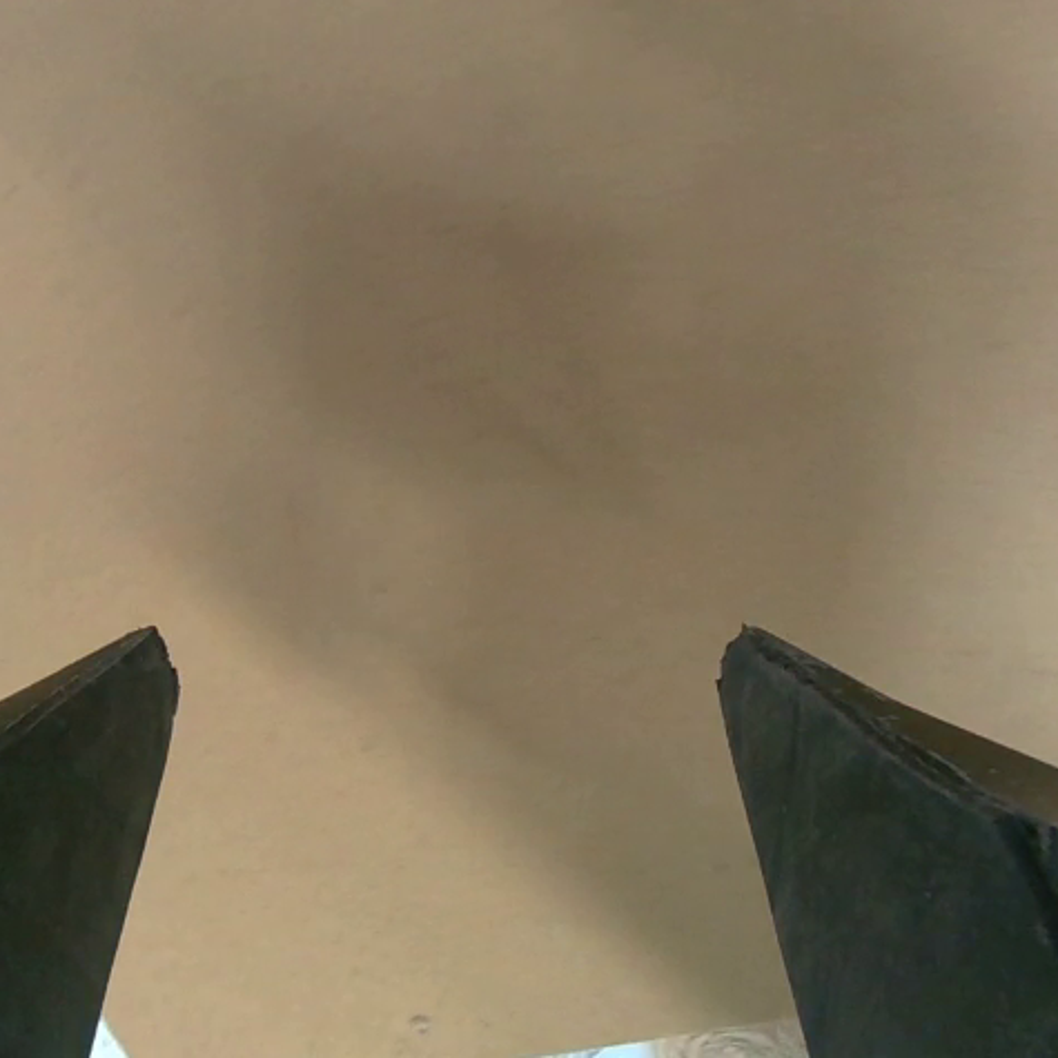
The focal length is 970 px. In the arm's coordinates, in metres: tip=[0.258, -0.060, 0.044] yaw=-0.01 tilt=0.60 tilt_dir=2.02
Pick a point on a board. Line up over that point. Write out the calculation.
Board: at (502, 321)
Where the gripper would land: (509, 560)
Error right in the picture ≈ -0.001 m
Error up in the picture ≈ 0.045 m
Picture right, in the arm's axes = (cos(yaw), sin(yaw)) = (cos(-0.01), sin(-0.01)) = (1.000, -0.010)
Picture up, in the arm's axes = (-sin(yaw), cos(yaw)) = (0.010, 1.000)
Move = error right * picture right + error up * picture up = -0.001 * (1.000, -0.010) + 0.045 * (0.010, 1.000) = (-0.001, 0.045) m
Goal = tip + move = (0.258, -0.060) + (-0.001, 0.045) = (0.257, -0.015) m
Distance to move = sqrt((-0.001)^2 + 0.045^2) = 0.045 m
Lined up to begin with (within 0.02 m)? 0.045 >= 0.02, so no
